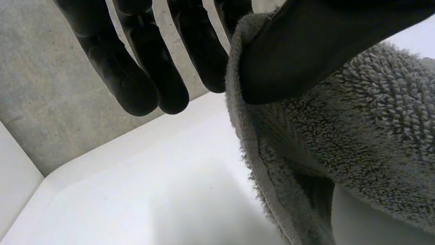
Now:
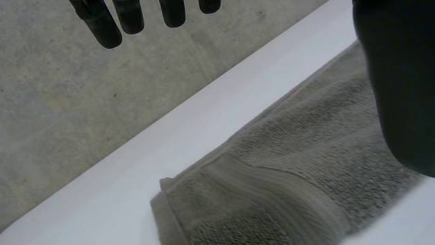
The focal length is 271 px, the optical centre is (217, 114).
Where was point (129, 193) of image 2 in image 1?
[167, 156]
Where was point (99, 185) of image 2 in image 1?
[141, 145]
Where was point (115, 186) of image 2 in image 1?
[155, 148]
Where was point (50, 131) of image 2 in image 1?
[105, 90]
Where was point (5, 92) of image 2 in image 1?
[74, 50]
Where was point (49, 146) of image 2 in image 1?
[102, 104]
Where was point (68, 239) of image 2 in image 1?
[111, 184]
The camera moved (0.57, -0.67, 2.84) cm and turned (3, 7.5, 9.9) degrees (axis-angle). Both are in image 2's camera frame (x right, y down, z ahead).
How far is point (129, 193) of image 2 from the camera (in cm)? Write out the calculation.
In image 1: (167, 156)
Lens distortion: small
Corrected for the turn = (167, 156) rotated by (-3, -7.5, -9.9) degrees = (138, 184)
Shift in x = 138 − 129 = 9 px, too small to triangulate
Depth by eye ≈ 37.7 cm
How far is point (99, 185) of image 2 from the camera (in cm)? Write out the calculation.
In image 1: (141, 145)
Lens distortion: small
Corrected for the turn = (141, 145) rotated by (-3, -7.5, -9.9) degrees = (109, 178)
Shift in x = 109 − 99 = 10 px
Pixels from centre = 109 − 217 = -108 px
Depth = (focal length × move right − pixels from centre × move ahead) / shift = (271 × 0.57 − (-108) × 2.84) / 10 = (154.47 − (-306.72)) / 10 = 461.19 / 10 = 46.1 cm
